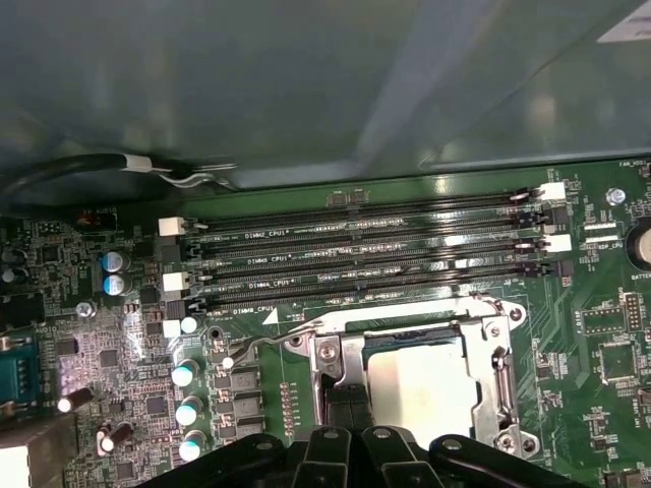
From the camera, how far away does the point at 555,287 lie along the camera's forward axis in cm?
17.4

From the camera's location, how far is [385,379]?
16.0 cm

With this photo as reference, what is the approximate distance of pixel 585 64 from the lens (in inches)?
3.15

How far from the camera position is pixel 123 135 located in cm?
10.3

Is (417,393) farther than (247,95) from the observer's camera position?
Yes

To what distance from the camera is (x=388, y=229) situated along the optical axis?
0.552 ft

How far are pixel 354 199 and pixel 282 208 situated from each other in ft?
0.099

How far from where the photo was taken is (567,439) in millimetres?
173

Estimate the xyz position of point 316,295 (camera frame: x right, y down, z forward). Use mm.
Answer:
(-3, 19, 166)

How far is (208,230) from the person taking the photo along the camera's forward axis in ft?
0.531

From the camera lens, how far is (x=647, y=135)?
0.149 m

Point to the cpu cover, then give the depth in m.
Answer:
(345, 358), 0.160 m

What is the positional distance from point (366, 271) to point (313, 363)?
0.043m

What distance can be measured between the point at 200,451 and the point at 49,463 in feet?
0.169

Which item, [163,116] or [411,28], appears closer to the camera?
[411,28]

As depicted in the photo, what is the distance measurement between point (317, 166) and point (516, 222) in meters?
0.087

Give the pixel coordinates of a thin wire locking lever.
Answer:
(248, 349)

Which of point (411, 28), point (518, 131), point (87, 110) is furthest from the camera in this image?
point (518, 131)

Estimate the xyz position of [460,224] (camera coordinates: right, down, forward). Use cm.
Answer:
(5.8, -1.0, 17.0)
